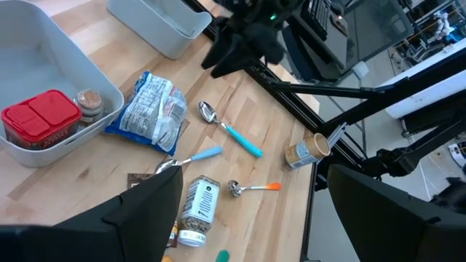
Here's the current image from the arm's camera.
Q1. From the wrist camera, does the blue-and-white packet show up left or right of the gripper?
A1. left

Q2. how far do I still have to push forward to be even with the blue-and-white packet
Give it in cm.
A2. 29.4

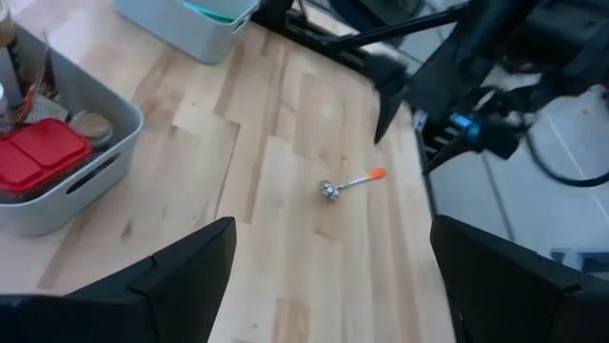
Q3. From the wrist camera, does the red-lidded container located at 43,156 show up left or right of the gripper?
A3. left

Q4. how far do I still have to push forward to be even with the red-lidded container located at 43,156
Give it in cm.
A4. 13.1

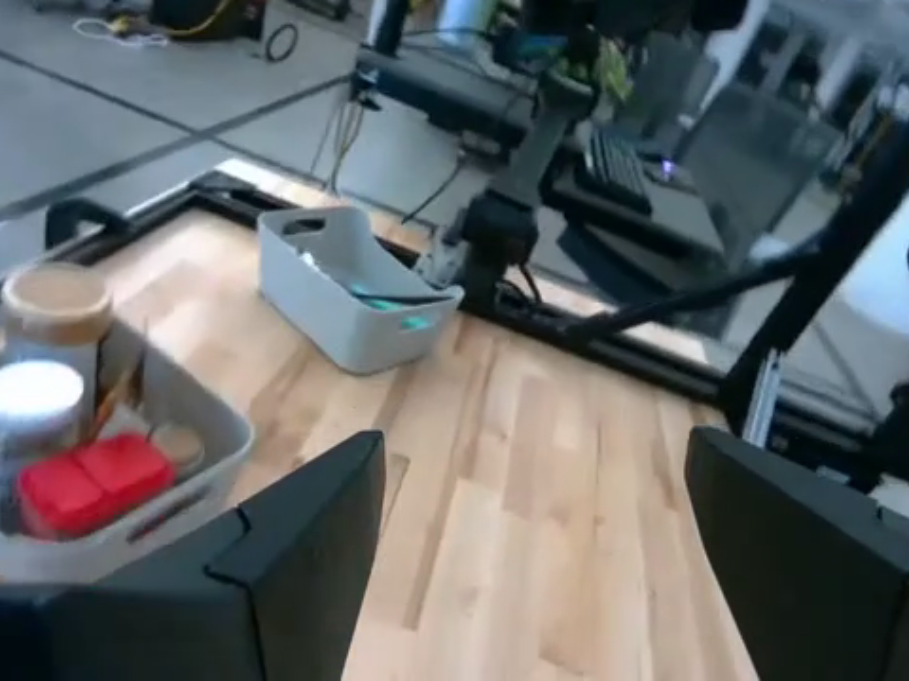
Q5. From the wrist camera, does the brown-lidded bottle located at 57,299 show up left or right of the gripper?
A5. left

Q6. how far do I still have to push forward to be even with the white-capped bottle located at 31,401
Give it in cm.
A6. 19.3

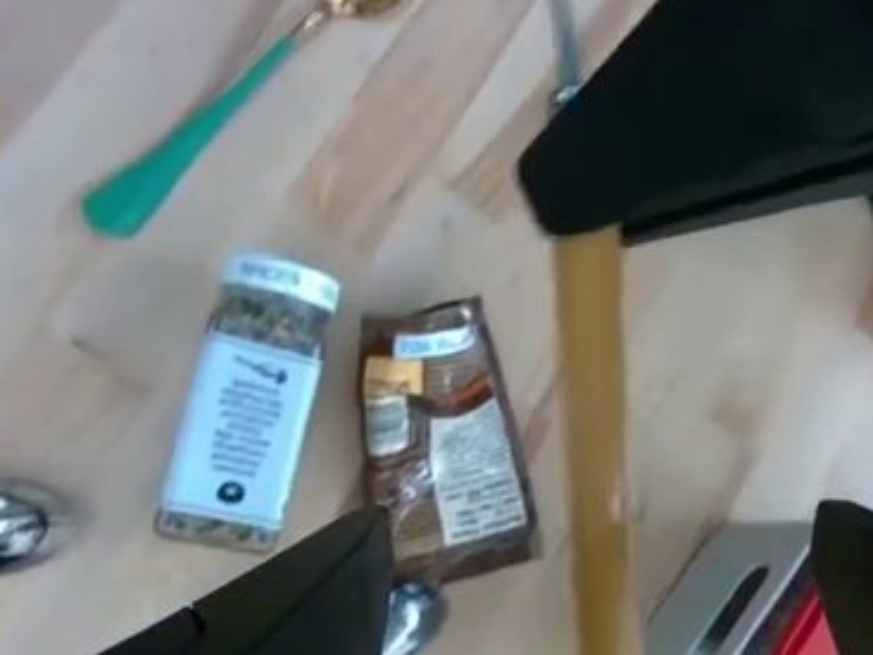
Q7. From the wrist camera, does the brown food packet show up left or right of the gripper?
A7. left

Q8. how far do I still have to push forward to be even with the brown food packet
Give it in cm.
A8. 21.2

